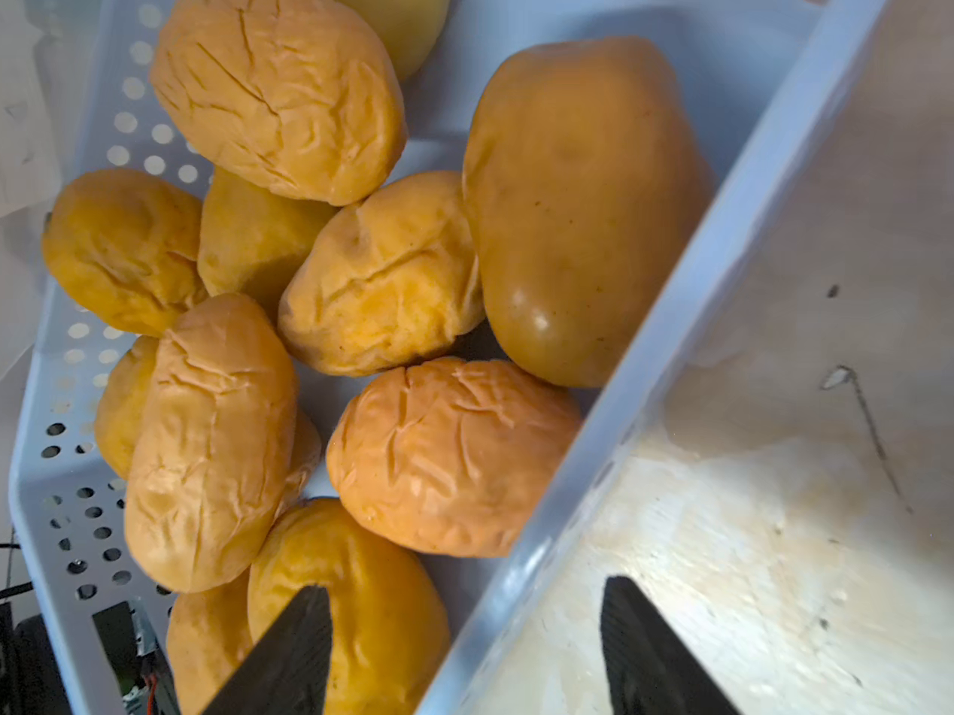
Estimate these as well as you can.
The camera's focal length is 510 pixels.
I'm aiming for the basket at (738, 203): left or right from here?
right
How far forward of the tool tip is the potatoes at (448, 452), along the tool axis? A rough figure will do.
2 inches
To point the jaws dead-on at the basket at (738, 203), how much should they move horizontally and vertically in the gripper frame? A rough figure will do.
1 inch to the right, 3 inches up
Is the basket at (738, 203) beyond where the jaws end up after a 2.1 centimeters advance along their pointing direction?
nope
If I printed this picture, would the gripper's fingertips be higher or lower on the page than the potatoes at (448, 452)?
lower
